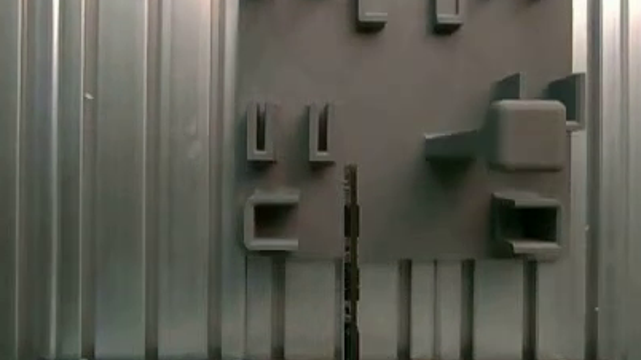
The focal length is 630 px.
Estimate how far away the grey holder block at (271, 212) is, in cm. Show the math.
Real span ≈ 3.3 cm
Edge pixels: (271, 191), (271, 250)
Apparent span = 250 - 191 = 59 px
Distance from the camera = focal length * real span / apparent span = 630 * 3.3 / 59 = 35.2 cm
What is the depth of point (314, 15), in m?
0.39
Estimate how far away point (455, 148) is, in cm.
32.0
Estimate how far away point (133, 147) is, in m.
0.39
